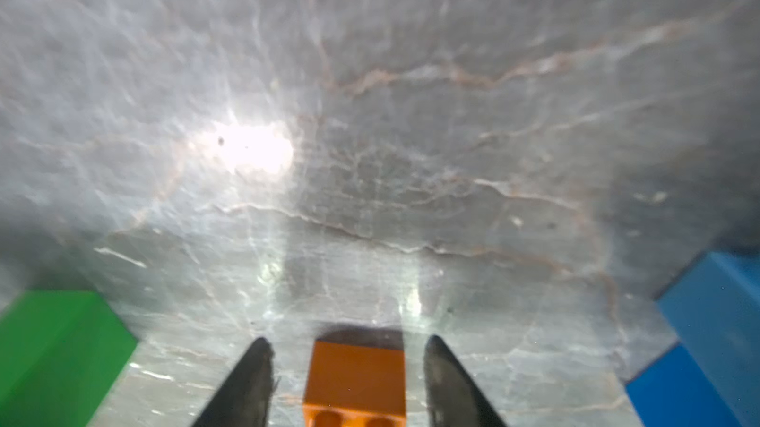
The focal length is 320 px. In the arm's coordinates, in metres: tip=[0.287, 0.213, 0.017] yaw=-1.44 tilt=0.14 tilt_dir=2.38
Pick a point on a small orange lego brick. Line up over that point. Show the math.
Small orange lego brick: pixel (355, 379)
Where the gripper would land: (353, 321)
Gap right in the picture ≈ 0.001 m
Gap up in the picture ≈ -0.013 m
Picture right, in the arm's axes = (cos(yaw), sin(yaw)) = (cos(-1.44), sin(-1.44)) = (0.130, -0.991)
Picture up, in the arm's axes = (-sin(yaw), cos(yaw)) = (0.991, 0.130)
Move = gap right * picture right + gap up * picture up = 0.001 * (0.130, -0.991) + (-0.013) * (0.991, 0.130) = (-0.013, -0.003) m
Goal = tip + move = (0.287, 0.213) + (-0.013, -0.003) = (0.274, 0.210) m
Length of the move = sqrt((-0.013)^2 + (-0.003)^2) = 0.013 m
Lined up to begin with (within 0.02 m)? 0.013 < 0.02, so yes
